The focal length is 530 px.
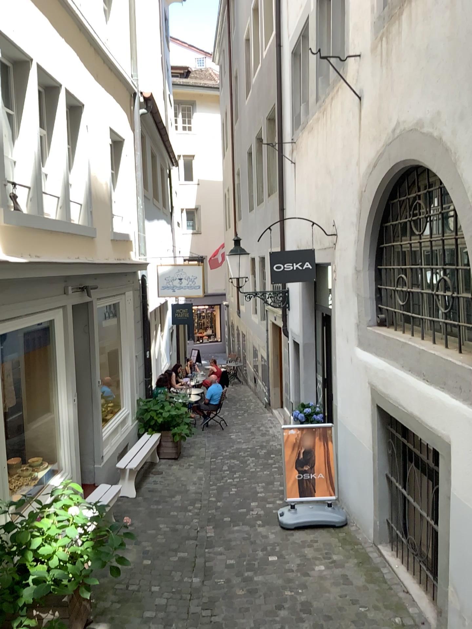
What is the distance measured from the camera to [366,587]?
473 cm

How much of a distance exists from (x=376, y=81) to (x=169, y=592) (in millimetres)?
4846

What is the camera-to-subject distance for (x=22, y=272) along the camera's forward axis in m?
4.53

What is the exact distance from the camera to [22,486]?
478cm

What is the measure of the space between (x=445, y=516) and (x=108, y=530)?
259 centimetres

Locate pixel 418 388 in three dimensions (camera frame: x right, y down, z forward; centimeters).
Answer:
(144, 60, 418)

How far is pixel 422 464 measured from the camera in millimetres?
4230

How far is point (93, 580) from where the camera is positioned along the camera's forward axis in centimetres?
399

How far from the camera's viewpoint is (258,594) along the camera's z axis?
4586 mm

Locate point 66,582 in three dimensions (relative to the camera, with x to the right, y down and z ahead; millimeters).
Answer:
(-1248, 1973, 3848)

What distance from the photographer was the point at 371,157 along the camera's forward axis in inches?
186

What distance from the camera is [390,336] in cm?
484

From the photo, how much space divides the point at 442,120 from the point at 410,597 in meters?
3.84

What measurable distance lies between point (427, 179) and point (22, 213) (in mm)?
3575

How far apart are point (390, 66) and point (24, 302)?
12.5ft

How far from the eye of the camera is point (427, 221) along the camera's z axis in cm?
421

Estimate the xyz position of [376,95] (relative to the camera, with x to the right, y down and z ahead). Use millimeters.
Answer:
(1220, -1902, 4613)
